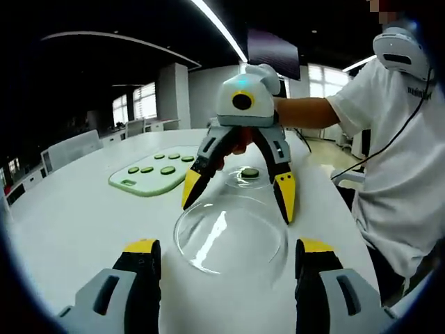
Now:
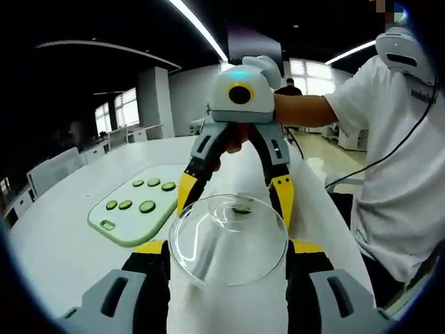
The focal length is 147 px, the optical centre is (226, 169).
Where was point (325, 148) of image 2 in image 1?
[339, 156]
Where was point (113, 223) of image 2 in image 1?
[134, 181]
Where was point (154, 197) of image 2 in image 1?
[174, 165]
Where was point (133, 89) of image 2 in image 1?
[152, 83]
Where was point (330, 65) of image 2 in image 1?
[348, 72]
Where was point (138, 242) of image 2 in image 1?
[156, 192]
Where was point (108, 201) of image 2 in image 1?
[130, 167]
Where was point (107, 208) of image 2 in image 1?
[129, 172]
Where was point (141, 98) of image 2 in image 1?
[160, 93]
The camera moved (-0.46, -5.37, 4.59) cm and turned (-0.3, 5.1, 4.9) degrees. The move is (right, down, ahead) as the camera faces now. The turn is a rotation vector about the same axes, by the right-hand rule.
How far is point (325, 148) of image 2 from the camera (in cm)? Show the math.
Same point in image 1: (339, 156)
Lens distortion: too large to triangulate
Depth ~ 282.0 cm
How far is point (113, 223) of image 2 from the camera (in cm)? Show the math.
Same point in image 1: (134, 181)
Lens distortion: too large to triangulate
Depth ~ 18.5 cm
